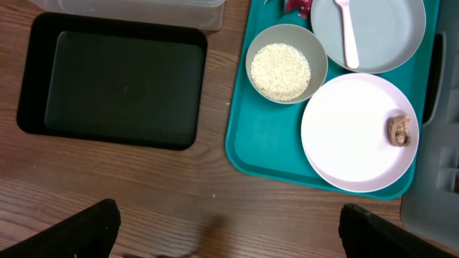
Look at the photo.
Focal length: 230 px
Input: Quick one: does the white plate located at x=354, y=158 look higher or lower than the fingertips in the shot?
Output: higher
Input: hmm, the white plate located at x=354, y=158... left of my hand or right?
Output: right
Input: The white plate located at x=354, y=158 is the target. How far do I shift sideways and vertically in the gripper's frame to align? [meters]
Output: 0.202 m right, 0.136 m down
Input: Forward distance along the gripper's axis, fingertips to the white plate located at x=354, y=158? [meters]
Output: 0.247 m
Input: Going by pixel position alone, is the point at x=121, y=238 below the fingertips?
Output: yes
